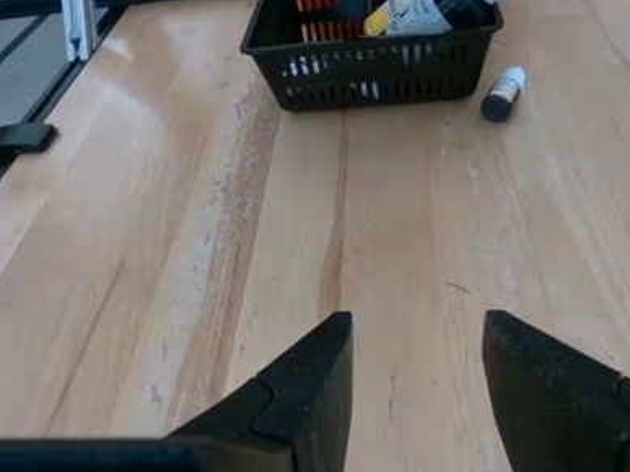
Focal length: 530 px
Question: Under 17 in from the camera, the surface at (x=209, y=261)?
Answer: Yes

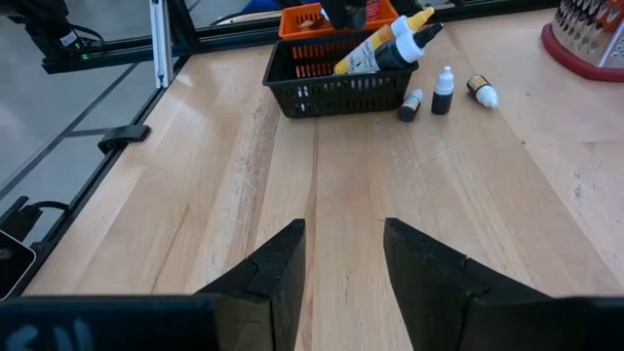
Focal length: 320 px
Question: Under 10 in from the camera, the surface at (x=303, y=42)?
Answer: No

